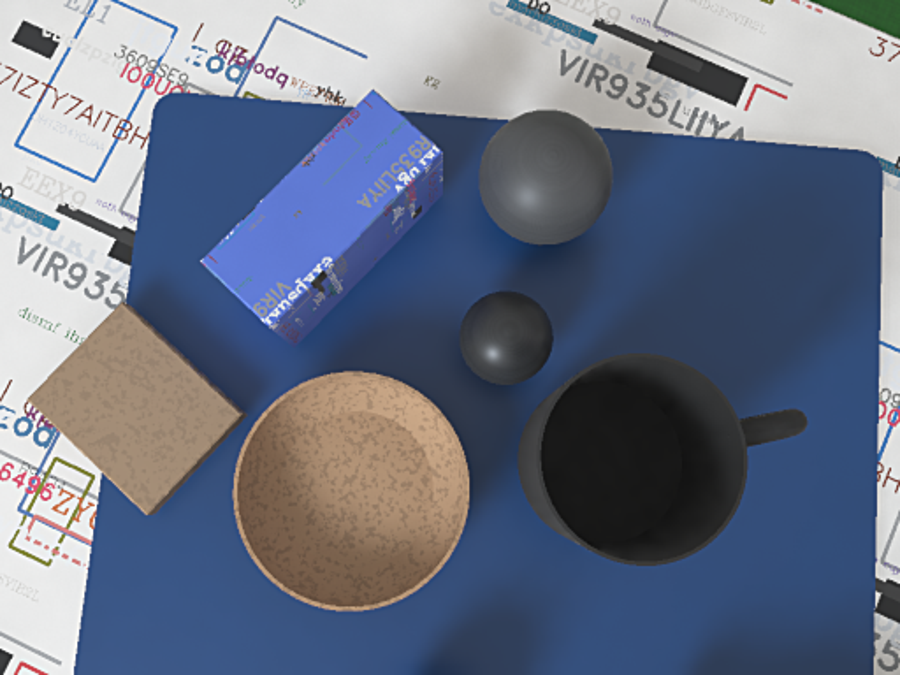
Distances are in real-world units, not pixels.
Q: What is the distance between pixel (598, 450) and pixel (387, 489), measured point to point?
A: 9.3 centimetres.
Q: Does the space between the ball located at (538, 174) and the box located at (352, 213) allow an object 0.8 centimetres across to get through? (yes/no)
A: Yes.
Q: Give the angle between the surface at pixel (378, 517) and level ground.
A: 0°.
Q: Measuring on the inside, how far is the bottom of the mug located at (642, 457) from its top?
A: 8.4 centimetres.
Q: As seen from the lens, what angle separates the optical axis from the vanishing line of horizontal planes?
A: 82°.
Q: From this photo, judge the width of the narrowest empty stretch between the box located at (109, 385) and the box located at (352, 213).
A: 3.5 centimetres.
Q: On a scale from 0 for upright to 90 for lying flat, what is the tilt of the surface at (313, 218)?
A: 90°.
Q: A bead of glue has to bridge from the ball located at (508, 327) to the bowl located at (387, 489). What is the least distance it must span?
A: 2.2 centimetres.
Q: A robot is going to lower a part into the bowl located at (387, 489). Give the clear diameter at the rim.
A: 9.3 centimetres.
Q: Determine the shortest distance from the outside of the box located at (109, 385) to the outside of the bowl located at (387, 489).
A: 1.3 centimetres.
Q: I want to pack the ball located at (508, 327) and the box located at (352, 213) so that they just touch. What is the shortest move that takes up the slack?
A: 4.7 centimetres.
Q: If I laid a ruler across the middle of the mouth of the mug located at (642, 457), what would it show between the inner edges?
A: 7.0 centimetres.
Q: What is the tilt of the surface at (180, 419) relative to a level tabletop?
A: 0°.
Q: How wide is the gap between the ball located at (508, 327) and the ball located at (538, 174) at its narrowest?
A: 2.2 centimetres.
